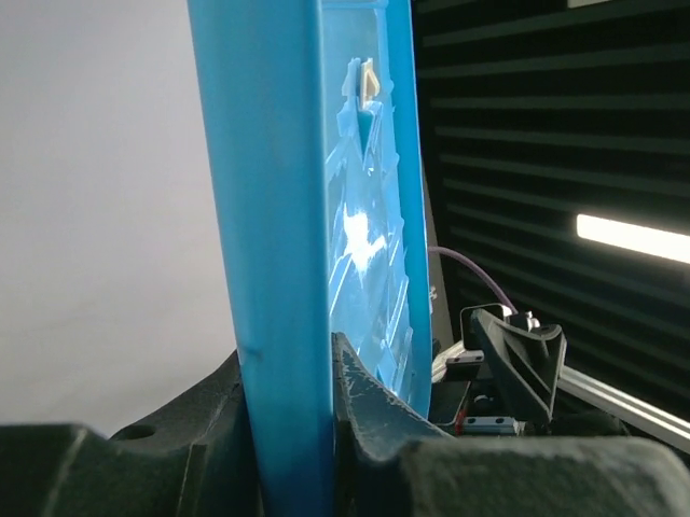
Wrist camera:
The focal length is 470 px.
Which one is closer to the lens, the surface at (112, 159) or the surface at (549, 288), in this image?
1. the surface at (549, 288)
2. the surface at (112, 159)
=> 2
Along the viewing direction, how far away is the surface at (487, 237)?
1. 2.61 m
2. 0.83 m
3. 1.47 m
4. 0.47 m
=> 1
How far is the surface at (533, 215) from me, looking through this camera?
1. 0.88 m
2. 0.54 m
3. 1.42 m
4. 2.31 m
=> 4
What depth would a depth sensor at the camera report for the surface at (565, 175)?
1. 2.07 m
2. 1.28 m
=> 1
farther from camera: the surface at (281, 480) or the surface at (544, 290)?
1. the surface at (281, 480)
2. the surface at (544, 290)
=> 2
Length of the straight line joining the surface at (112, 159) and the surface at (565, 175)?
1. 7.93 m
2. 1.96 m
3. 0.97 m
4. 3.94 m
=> 2
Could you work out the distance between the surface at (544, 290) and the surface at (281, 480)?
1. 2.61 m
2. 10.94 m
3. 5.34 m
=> 1
